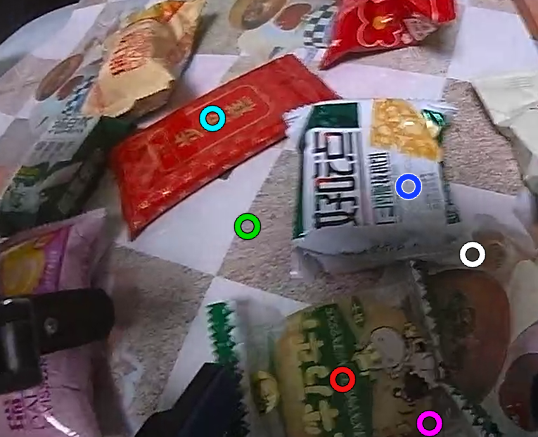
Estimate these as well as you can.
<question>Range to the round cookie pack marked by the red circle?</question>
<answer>4.5 inches.</answer>
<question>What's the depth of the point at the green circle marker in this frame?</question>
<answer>7.0 inches.</answer>
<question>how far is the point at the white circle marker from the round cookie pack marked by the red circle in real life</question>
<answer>2.7 inches.</answer>
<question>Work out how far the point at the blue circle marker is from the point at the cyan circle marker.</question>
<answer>4.4 inches.</answer>
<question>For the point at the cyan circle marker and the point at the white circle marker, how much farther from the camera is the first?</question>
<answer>2.6 inches.</answer>
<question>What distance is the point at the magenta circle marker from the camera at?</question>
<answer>4.5 inches.</answer>
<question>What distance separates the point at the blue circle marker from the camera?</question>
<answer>5.3 inches.</answer>
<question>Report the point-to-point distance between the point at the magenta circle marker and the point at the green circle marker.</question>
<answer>4.0 inches.</answer>
